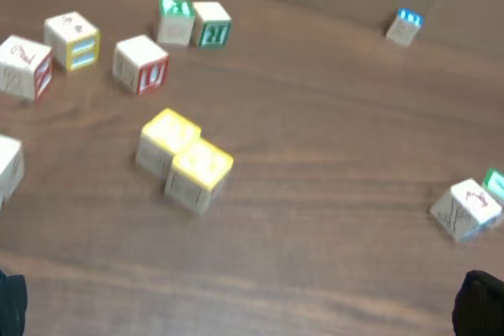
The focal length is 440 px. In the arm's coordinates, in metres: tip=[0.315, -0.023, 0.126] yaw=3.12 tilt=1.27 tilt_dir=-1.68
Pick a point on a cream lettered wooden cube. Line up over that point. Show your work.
Cream lettered wooden cube: pixel (23, 56)
Going straight down, the gripper lands: below the picture
Error right in the picture ≈ -0.113 m
Error up in the picture ≈ 0.207 m
Picture right, in the arm's axes = (cos(yaw), sin(yaw)) = (cos(3.12), sin(3.12)) = (-1.000, 0.022)
Picture up, in the arm's axes = (-sin(yaw), cos(yaw)) = (-0.022, -1.000)
Move = error right × picture right + error up × picture up = -0.113 × (-1.000, 0.022) + 0.207 × (-0.022, -1.000) = (0.108, -0.209) m
Target = tip + move = (0.315, -0.023) + (0.108, -0.209) = (0.423, -0.232) m
Distance to move = √(0.108² + (-0.209)²) = 0.235 m
Lined up before moving (within 0.02 m)? 0.235 ≥ 0.02, so no
